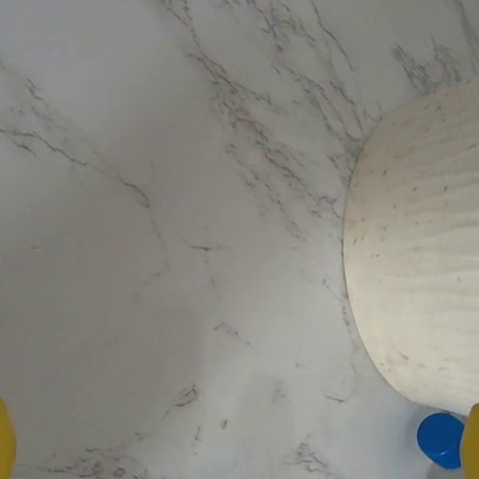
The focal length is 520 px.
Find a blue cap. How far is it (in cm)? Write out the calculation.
Pixel: (440, 429)
Edge pixels: (438, 464), (442, 412)
Size in the image = √((442 − 438)² + (464 − 412)²) = 52 px
Real size ≈ 3.2 cm
Distance = focal length × real size ÷ size in the image = 520 × 3.2 ÷ 52 = 32.0 cm
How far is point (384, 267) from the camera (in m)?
0.285
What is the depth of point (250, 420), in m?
0.264
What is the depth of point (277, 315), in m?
0.279
